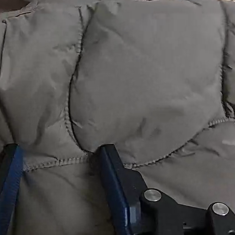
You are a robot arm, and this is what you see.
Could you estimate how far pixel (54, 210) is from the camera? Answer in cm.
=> 9.4
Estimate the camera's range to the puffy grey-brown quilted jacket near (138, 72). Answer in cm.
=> 11.2
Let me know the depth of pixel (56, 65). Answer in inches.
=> 4.2
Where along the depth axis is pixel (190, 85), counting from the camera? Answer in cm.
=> 12.0
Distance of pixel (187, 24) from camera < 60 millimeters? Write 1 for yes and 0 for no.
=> 0
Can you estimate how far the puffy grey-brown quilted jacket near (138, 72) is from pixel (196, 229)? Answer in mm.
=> 75
